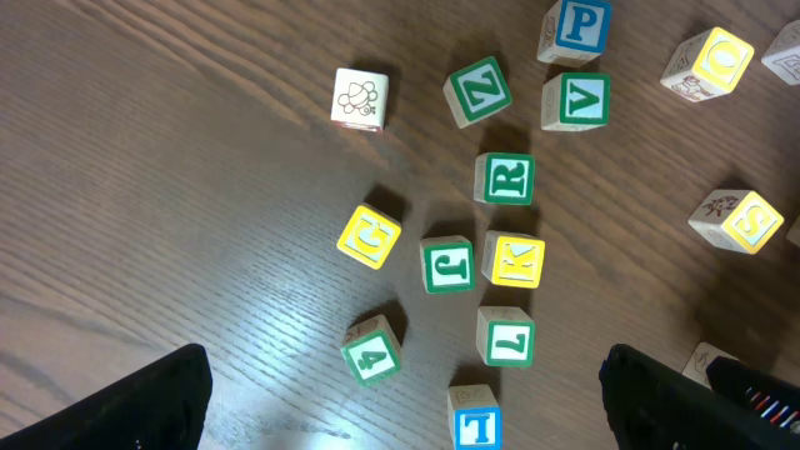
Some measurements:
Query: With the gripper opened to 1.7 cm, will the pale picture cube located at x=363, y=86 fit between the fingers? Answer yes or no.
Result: No.
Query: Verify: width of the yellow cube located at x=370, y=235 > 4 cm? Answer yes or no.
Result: No.
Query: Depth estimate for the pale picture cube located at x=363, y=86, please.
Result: I'd estimate 23.6 cm.
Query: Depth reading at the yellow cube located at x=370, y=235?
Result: 24.5 cm.
